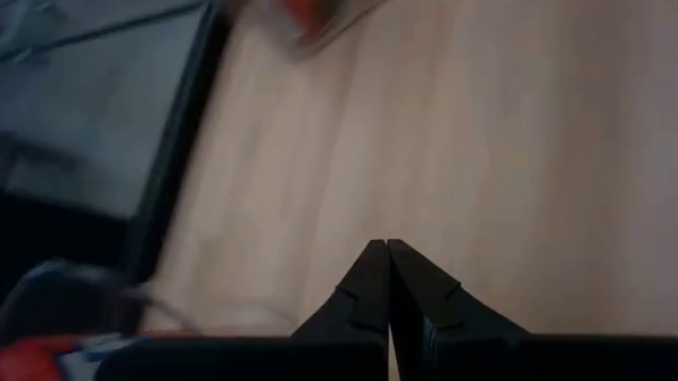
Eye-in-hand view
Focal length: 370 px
<question>From where this photo was taken, how far away is point (635,188)?
[A] 144 mm [B] 293 mm [C] 595 mm</question>
<answer>A</answer>
<question>Depth reading at point (647,225)?
[A] 97 mm [B] 139 mm [C] 47 mm [D] 67 mm</question>
<answer>B</answer>
<question>Give an estimate of the distance between point (435,30) and point (647,225).
[A] 41 mm [B] 145 mm [C] 77 mm [D] 22 mm</question>
<answer>B</answer>
<question>please estimate depth for point (228,288)
[A] 55 mm [B] 239 mm [C] 114 mm</question>
<answer>B</answer>
